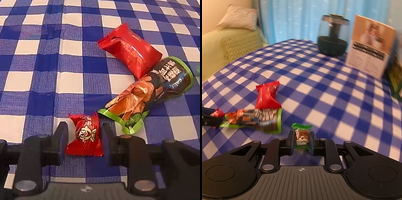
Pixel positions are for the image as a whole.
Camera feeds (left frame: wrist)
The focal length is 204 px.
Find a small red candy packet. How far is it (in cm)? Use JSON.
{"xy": [85, 139], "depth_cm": 14.4}
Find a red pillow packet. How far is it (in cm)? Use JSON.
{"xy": [130, 50], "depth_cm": 21.5}
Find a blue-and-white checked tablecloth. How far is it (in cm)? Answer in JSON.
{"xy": [9, 58], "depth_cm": 22.5}
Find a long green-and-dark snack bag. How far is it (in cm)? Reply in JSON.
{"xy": [148, 93], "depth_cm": 17.7}
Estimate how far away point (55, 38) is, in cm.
25.1
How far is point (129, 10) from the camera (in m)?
0.310
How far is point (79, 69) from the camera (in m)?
0.221
